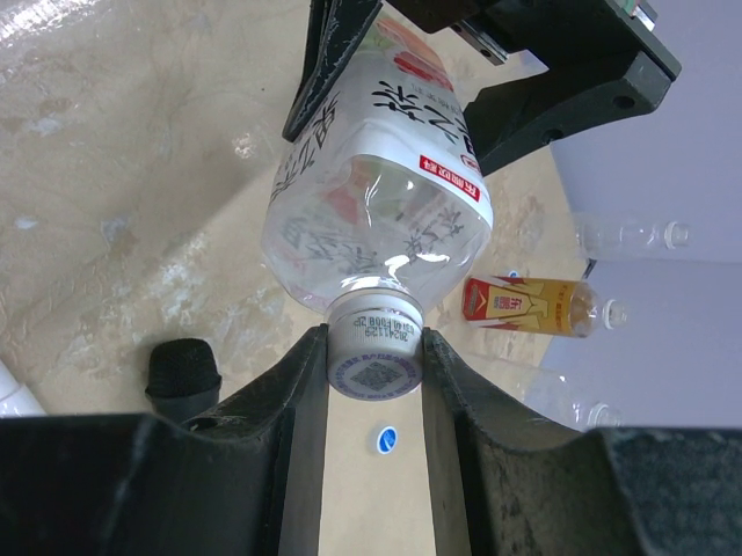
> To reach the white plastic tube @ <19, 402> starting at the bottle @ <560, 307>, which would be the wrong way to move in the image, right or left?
right
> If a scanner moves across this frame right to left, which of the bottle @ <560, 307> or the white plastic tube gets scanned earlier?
the bottle
